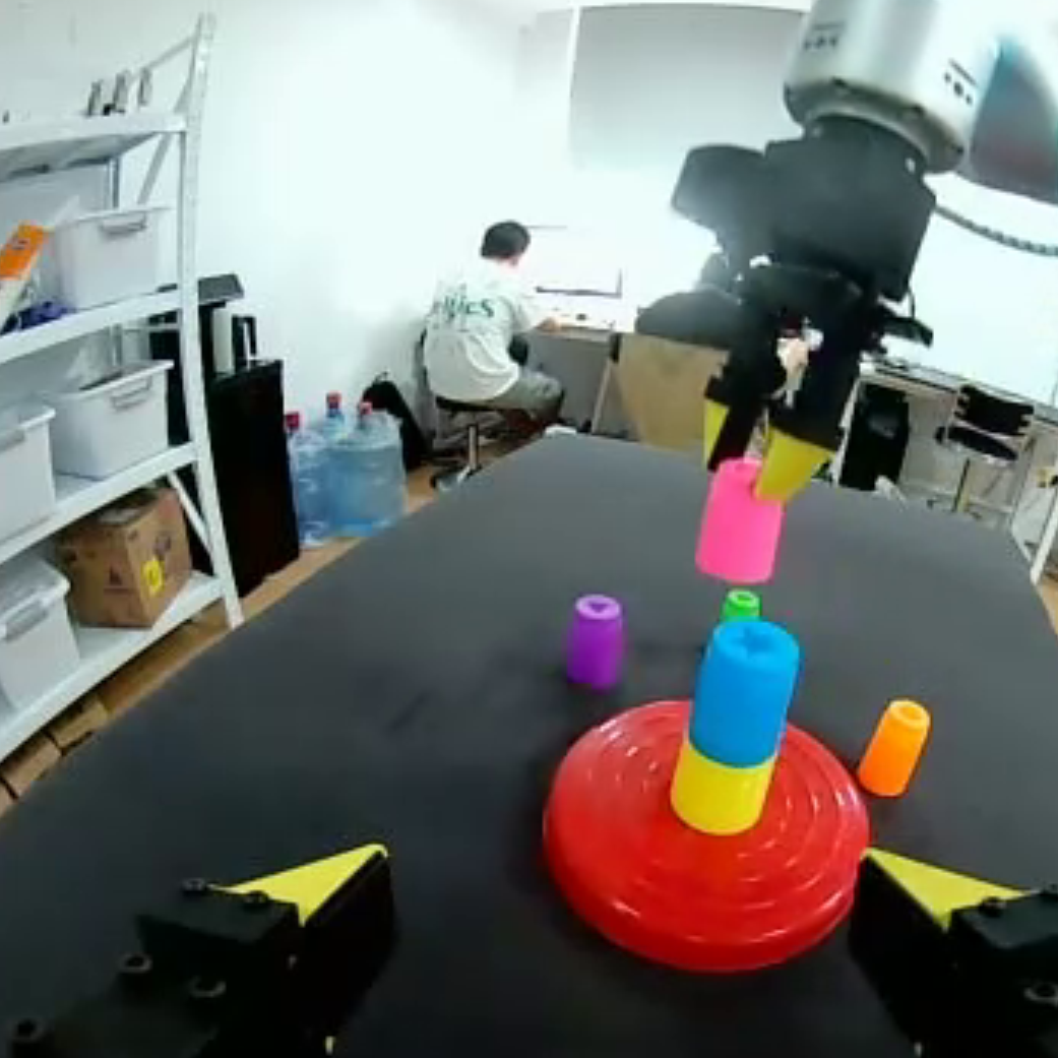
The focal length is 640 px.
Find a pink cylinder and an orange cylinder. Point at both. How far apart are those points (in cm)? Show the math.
Pink cylinder: at (736, 525), depth: about 30.4 cm
Orange cylinder: at (900, 739), depth: about 33.8 cm
Gap across the image: about 15.3 cm
Depth gap = 33.8 - 30.4 = 3.4 cm
Straight-line distance = sqrt(gap across the image^2 + depth gap^2) = sqrt(15.3^2 + 3.4^2) = 15.7 cm
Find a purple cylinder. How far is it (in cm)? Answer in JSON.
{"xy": [596, 654], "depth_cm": 41.8}
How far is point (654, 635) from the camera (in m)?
0.491
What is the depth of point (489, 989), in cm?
23.9
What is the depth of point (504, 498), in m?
0.699
